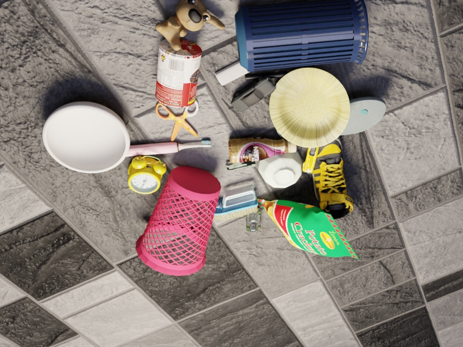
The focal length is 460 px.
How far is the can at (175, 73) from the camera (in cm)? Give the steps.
Opposite edges: (180, 39), (176, 107)
Physical size parallel to the image plane ~ 14.4 cm
Size in pixels = sqrt((180 - 176)**2 + (107 - 39)**2) = 68 px
Distance = focal length * physical size / size in pixels = 460 * 14.4 / 68 = 97.4 cm
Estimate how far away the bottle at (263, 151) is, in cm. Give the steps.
Opposite edges: (228, 151), (296, 147)
Physical size parallel to the image plane ~ 16.7 cm
Size in pixels = sqrt((296 - 228)**2 + (151 - 147)**2) = 68 px
Distance = focal length * physical size / size in pixels = 460 * 16.7 / 68 = 113.0 cm
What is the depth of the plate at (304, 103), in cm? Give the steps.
Opposite edges: (268, 108), (350, 108)
Physical size parallel to the image plane ~ 18.8 cm
Size in pixels = 350 - 268 = 82 px
Distance = focal length * physical size / size in pixels = 460 * 18.8 / 82 = 105.5 cm
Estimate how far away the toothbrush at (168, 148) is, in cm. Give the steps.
Opposite edges: (128, 151), (211, 144)
Physical size parallel to the image plane ~ 19.9 cm
Size in pixels = sqrt((211 - 128)**2 + (151 - 144)**2) = 83 px
Distance = focal length * physical size / size in pixels = 460 * 19.9 / 83 = 110.3 cm
